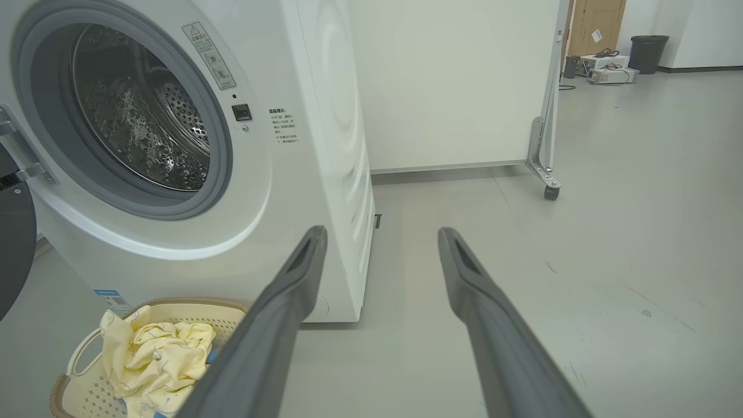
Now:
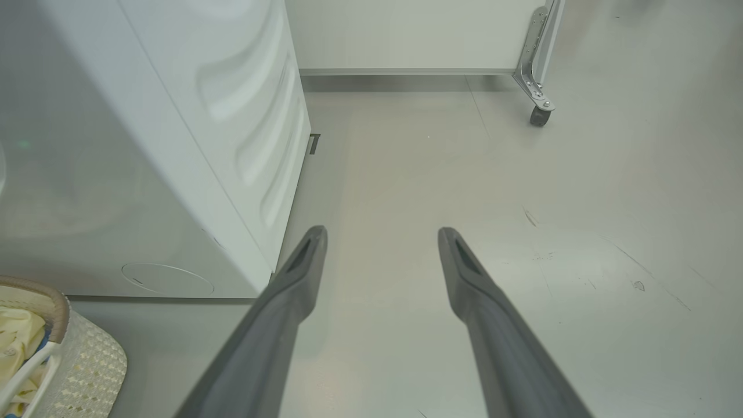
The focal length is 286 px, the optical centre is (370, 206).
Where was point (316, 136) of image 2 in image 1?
[378, 215]
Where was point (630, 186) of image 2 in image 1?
[634, 241]
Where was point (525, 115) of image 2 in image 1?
[539, 192]
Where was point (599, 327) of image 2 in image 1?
[615, 343]
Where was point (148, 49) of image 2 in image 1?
[333, 170]
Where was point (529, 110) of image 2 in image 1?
[542, 188]
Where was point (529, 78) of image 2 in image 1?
[538, 165]
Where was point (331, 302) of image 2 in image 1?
[404, 328]
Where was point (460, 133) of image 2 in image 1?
[488, 209]
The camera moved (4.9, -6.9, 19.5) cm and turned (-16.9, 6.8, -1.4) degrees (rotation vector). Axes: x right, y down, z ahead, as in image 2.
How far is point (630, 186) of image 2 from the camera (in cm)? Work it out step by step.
Same point in image 1: (634, 241)
Lens distortion: too large to triangulate
Depth by eye ≈ 53.1 cm
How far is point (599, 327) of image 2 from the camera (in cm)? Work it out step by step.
Same point in image 1: (615, 343)
Lens distortion: too large to triangulate
Depth by eye ≈ 36.4 cm
